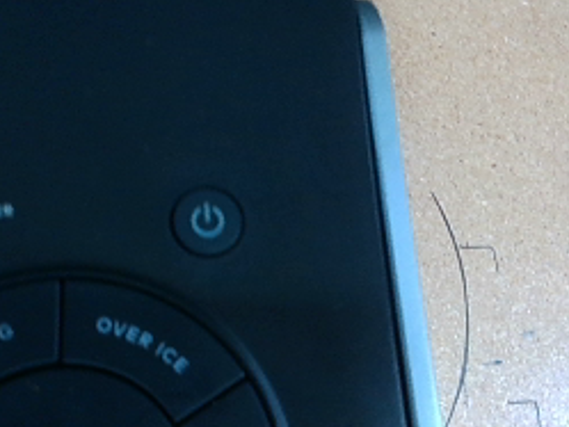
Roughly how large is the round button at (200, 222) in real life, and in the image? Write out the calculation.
Physical size ≈ 1.1 cm
Opposite edges: (174, 222), (241, 222)
Size in the image = 241 - 174 = 67 px
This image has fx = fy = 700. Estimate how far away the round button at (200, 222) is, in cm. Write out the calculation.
Depth = focal length * physical size / size in the image = 700 * 1.1 / 67 = 11.5 cm
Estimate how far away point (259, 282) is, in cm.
11.4
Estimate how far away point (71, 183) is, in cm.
11.5
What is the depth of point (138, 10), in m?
0.126
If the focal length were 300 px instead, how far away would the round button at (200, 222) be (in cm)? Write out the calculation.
Depth = focal length * physical size / size in the image = 300 * 1.1 / 67 = 4.9 cm
